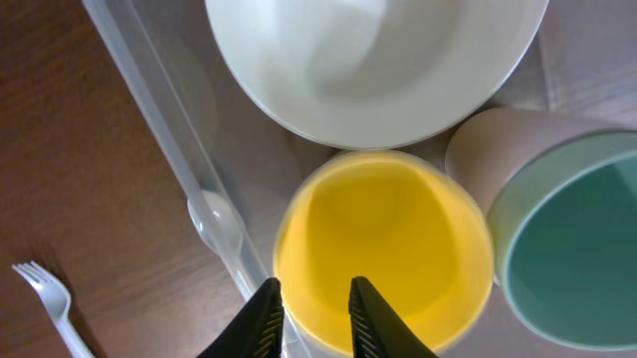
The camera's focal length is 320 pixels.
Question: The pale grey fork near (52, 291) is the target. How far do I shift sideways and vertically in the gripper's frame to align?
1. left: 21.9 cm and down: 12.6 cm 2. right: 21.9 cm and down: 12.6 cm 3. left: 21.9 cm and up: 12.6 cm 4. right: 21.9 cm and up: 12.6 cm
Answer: 1. left: 21.9 cm and down: 12.6 cm

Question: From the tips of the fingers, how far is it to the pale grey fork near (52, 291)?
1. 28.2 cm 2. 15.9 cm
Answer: 1. 28.2 cm

